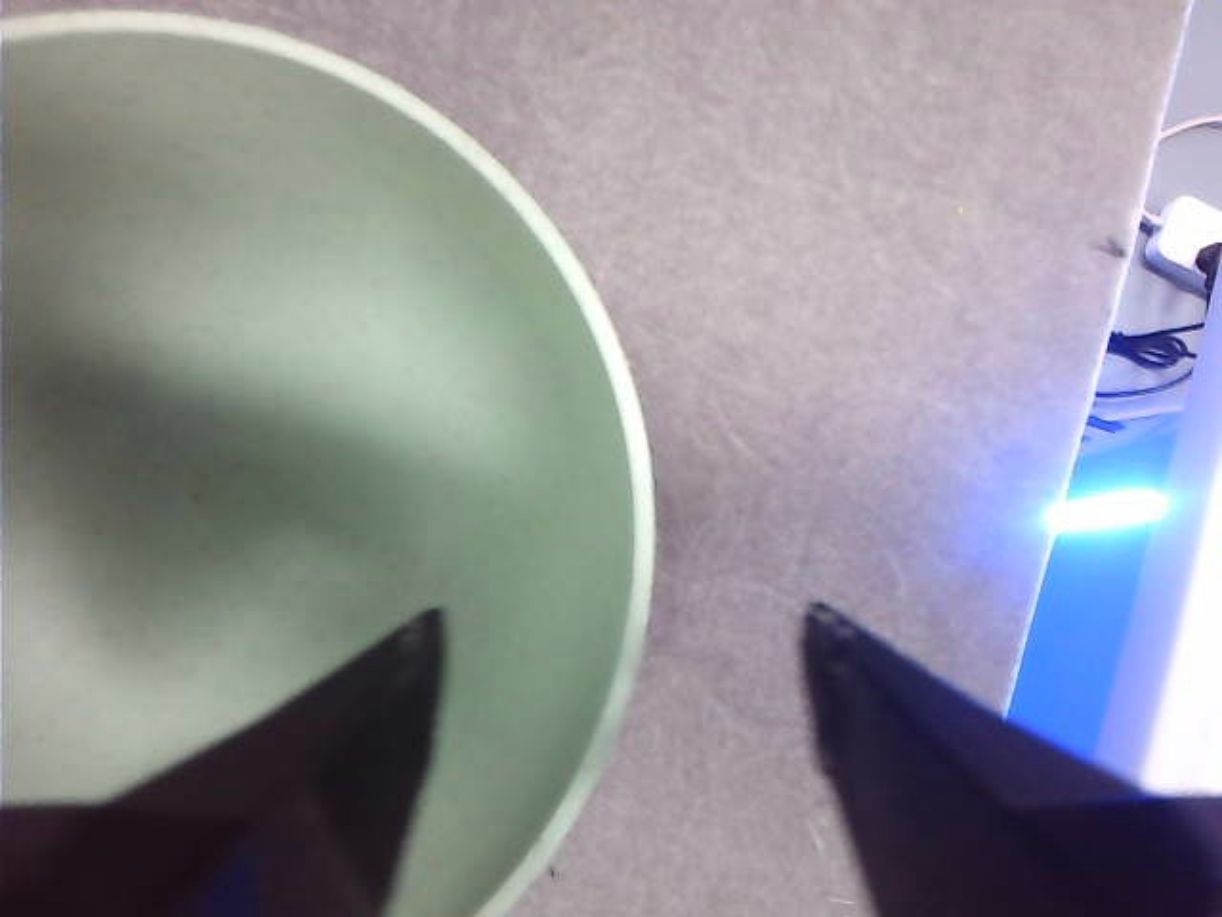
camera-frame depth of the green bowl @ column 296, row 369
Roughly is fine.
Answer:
21 cm
